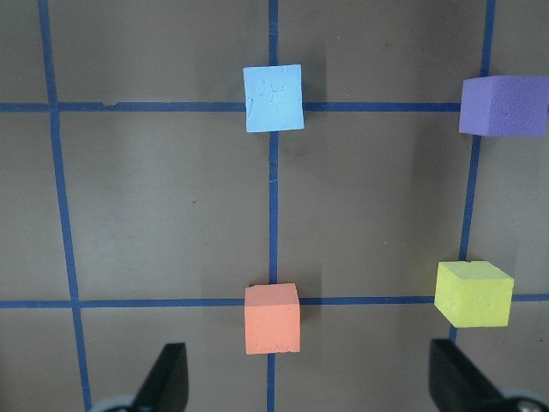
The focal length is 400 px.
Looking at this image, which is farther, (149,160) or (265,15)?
(149,160)

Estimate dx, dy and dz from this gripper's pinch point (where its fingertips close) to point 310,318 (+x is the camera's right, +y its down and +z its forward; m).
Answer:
(0.029, 0.086, 0.345)

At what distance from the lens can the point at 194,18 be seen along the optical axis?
42.2 centimetres

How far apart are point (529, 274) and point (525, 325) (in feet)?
0.238

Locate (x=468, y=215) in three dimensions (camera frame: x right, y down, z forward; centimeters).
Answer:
(23.0, 1.4, 48.1)

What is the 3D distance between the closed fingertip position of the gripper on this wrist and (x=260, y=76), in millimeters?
289

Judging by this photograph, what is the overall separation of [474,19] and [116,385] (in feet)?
2.030

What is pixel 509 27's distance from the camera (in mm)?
434

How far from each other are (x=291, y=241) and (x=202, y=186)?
12.4 centimetres

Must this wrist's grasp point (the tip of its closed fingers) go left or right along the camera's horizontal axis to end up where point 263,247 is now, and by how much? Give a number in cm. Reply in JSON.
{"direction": "left", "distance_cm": 3.0}

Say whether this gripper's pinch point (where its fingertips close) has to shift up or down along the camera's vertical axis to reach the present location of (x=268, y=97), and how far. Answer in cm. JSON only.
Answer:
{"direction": "up", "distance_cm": 16.3}

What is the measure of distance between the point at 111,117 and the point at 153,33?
0.102 m

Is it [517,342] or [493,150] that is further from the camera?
[517,342]

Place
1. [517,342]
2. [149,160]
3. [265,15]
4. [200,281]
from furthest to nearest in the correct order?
[517,342]
[200,281]
[149,160]
[265,15]

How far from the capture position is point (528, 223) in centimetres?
48.7

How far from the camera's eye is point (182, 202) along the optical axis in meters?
0.466

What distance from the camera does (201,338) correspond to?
1.659ft

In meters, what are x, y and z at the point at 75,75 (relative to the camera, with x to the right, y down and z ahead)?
(-0.222, -0.139, 0.431)

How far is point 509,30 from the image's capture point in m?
0.435

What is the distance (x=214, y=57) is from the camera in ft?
1.417

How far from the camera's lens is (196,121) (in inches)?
17.56

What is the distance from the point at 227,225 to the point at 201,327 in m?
0.139

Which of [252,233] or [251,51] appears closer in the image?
[251,51]

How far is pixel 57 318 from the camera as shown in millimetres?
493

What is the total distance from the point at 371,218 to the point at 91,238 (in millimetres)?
335

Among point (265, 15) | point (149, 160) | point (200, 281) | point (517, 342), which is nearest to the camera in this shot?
point (265, 15)

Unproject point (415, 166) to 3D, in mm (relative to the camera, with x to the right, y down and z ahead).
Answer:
(159, -44, 465)
